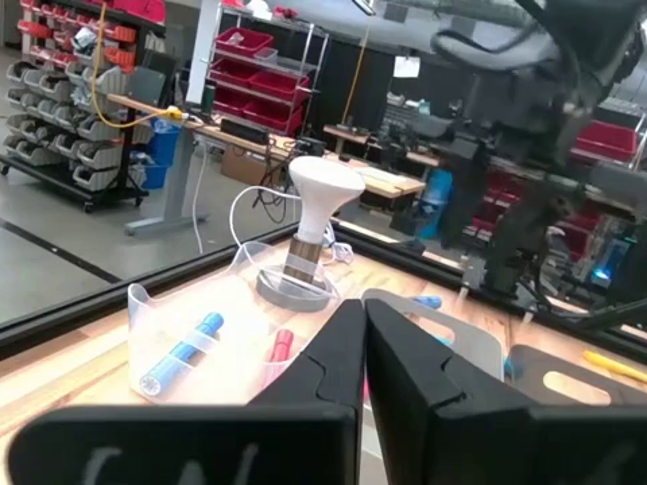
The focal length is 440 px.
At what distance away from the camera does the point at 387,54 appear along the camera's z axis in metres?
4.336

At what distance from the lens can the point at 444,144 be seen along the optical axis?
14.73 inches

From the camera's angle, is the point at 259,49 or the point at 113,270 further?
the point at 259,49

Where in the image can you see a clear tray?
(181, 354)

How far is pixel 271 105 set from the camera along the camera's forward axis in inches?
177.73

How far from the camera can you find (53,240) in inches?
95.37

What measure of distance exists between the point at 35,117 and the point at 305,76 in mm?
2423

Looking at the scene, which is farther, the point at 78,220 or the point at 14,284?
the point at 78,220

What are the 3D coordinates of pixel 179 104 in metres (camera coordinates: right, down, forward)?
(-0.872, -0.839, 2.654)

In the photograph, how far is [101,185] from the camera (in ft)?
9.848

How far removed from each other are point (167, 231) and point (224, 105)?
2098 mm

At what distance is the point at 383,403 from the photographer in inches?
3.34

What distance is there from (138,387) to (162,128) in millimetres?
3353

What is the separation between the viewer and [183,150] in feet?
9.691

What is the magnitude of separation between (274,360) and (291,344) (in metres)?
0.041

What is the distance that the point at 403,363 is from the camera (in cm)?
7.2

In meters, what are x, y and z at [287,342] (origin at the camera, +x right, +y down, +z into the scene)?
(-0.036, 0.100, 0.434)

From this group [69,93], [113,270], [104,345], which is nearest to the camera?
[104,345]
